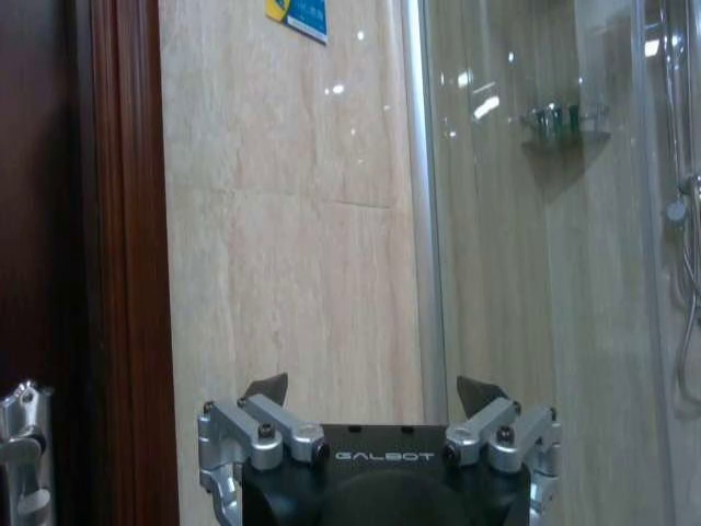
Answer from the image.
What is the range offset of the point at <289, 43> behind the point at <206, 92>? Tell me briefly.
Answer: About 0.095 meters.
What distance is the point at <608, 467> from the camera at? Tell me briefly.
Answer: 0.540 meters or so.
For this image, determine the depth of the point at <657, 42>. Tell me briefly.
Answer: 0.493 meters, roughly.
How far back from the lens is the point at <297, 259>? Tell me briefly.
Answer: Close to 0.551 meters.
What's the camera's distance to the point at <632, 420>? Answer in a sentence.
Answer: The depth is 0.519 meters.
